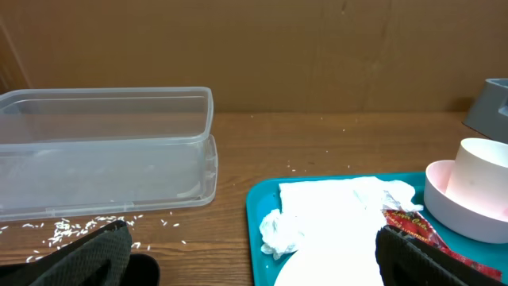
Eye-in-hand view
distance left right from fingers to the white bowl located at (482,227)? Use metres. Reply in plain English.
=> The TCP must translate sideways to align with the white bowl located at (482,227), by 0.252 m to the right.
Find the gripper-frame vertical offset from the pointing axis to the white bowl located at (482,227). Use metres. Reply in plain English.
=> The gripper's vertical error to the white bowl located at (482,227), expressed in its own frame, is 0.135 m down.
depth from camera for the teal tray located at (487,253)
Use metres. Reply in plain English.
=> The distance between the camera and the teal tray comes out to 0.287 m.
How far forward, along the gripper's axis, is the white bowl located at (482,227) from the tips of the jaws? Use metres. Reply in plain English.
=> The forward distance from the fingertips along the gripper's axis to the white bowl located at (482,227) is 0.143 m.
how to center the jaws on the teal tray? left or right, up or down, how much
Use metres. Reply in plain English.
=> For a straight-on approach to the teal tray, shift the end effector 0.262 m to the right and 0.165 m down.
